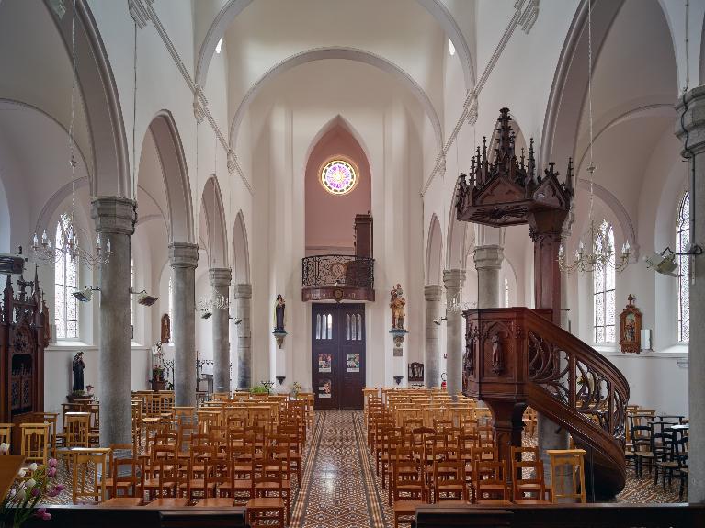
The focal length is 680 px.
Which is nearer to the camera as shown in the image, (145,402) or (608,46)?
(608,46)

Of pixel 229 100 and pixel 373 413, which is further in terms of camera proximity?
pixel 229 100

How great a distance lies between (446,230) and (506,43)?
753 cm

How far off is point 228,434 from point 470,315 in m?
4.11

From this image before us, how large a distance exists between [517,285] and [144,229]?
14669 mm

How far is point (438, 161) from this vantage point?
72.1ft

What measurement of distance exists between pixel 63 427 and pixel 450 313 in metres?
11.3

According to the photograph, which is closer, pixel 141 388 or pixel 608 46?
pixel 608 46

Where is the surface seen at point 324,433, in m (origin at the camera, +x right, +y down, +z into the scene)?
(-0.75, 4.63, 18.59)

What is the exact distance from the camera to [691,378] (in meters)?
6.55

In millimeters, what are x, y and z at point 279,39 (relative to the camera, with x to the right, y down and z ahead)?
(-2303, -7144, 21670)

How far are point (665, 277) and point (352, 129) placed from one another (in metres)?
14.4

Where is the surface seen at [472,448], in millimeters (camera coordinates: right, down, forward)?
(1505, 2309, 8540)

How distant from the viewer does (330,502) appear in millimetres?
10344

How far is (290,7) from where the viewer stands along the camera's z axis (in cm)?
2117

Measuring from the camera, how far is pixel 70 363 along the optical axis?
1946cm

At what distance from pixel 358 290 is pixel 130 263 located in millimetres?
14592

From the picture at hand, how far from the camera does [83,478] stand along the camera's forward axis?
8.64 metres

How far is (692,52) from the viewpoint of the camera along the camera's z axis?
672 cm

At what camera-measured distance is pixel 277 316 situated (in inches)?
1020

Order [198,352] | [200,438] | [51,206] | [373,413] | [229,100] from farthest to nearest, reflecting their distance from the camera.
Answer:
[198,352], [229,100], [51,206], [373,413], [200,438]

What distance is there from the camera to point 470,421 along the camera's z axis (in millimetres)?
12853

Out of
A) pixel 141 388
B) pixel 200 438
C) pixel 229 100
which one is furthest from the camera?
pixel 141 388
